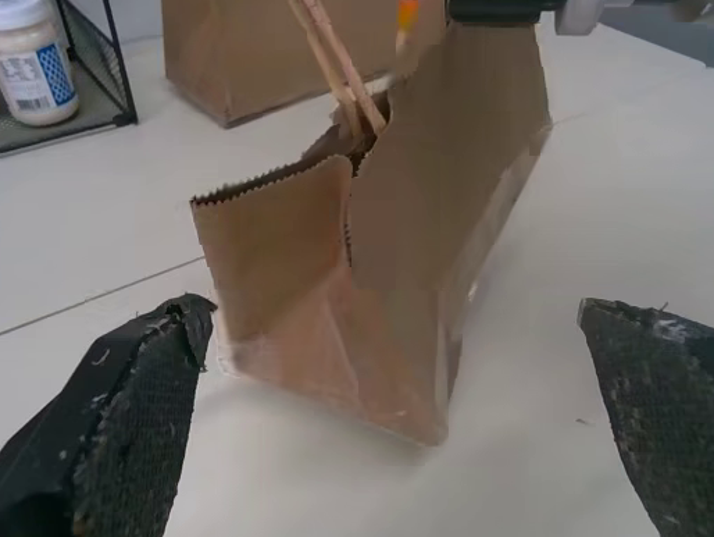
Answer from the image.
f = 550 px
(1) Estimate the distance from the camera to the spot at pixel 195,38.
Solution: 463 millimetres.
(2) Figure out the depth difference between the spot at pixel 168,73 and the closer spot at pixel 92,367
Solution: 458 millimetres.
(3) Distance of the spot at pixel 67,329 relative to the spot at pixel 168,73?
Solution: 310 millimetres.
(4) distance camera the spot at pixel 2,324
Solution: 314 millimetres.
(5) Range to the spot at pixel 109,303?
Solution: 330 millimetres.
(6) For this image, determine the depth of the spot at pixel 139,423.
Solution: 71 millimetres.
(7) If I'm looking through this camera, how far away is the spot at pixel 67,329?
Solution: 315 millimetres.
